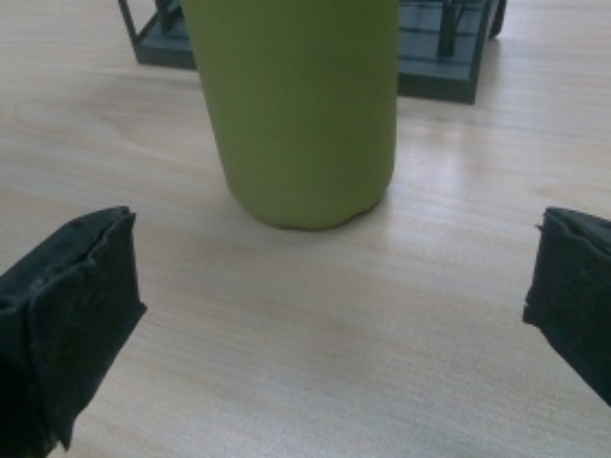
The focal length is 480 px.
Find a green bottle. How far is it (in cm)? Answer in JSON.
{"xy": [296, 73], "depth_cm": 14.6}
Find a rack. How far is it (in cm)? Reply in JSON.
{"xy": [450, 31], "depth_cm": 24.0}
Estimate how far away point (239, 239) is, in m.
0.19
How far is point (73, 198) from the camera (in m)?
0.22
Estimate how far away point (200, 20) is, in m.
0.15
